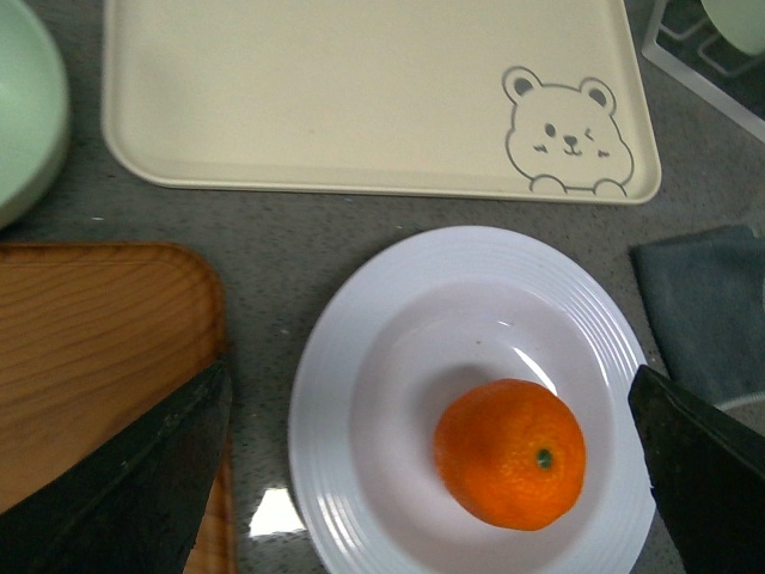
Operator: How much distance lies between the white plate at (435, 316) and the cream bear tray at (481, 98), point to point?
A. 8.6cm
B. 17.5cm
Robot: B.
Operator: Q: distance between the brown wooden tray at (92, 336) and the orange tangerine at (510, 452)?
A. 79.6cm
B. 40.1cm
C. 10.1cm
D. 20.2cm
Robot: D.
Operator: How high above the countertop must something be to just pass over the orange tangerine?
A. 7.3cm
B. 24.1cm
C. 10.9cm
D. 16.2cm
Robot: A.
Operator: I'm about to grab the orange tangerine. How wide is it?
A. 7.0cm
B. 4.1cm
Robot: A.
